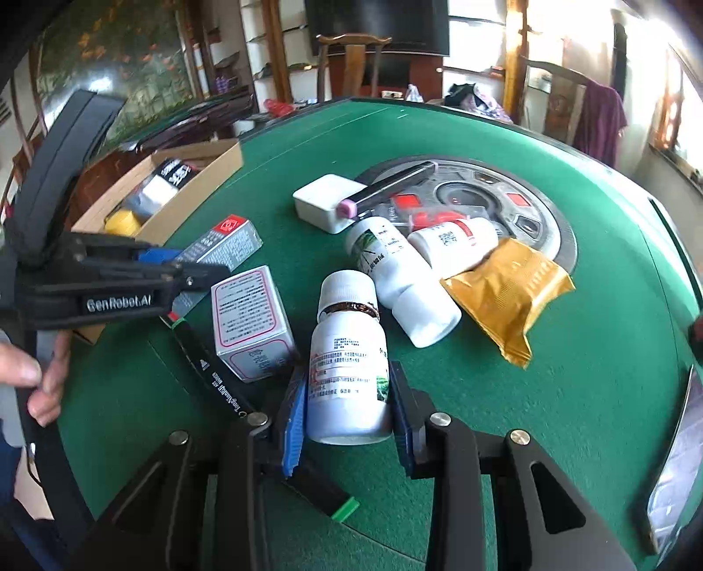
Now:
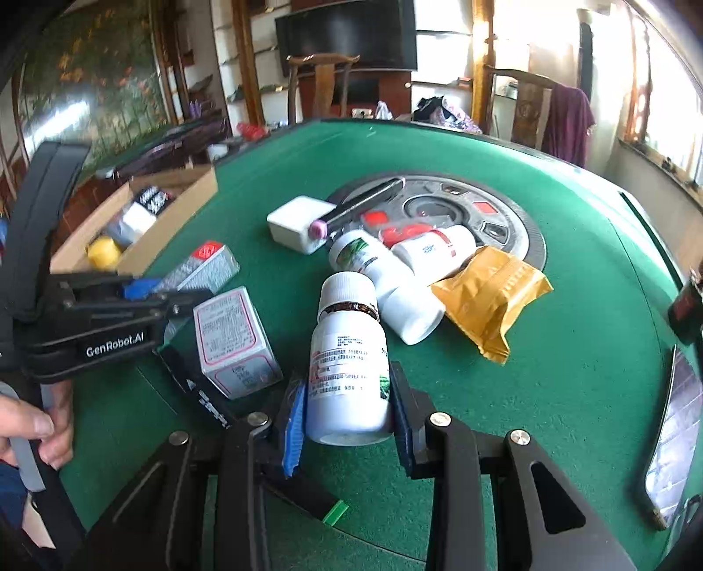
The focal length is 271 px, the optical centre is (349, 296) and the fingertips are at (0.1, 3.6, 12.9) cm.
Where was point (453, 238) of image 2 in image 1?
[475, 230]
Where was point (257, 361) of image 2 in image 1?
[276, 345]
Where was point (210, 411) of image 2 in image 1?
[223, 394]
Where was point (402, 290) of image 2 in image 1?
[415, 288]
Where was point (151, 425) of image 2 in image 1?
[161, 403]
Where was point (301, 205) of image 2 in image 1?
[329, 184]
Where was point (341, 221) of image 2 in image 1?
[371, 201]
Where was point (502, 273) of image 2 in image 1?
[526, 269]
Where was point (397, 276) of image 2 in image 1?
[412, 271]
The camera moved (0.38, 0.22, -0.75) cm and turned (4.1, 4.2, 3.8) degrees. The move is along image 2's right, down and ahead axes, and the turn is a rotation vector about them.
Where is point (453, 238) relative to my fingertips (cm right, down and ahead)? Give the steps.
Same point in image 1: (475, 230)
Lens distortion: too large to triangulate
Estimated depth ≈ 16.7 cm
Right of the camera ≈ 6.9 cm
Down from the camera ≈ -3.9 cm
Offset = (right, down, depth) - fingertips = (6.9, -3.9, 16.7) - (0.1, 3.6, 12.9) = (6.8, -7.5, 3.8) cm
Between the fingers? no
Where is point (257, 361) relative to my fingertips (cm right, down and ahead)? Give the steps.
Same point in image 1: (276, 345)
Lens distortion: too large to triangulate
Estimated depth ≈ 12.0 cm
Right of the camera ≈ -4.3 cm
Down from the camera ≈ 3.0 cm
Offset = (right, down, depth) - fingertips = (-4.3, 3.0, 12.0) - (0.1, 3.6, 12.9) = (-4.4, -0.6, -0.9) cm
Between the fingers? maybe
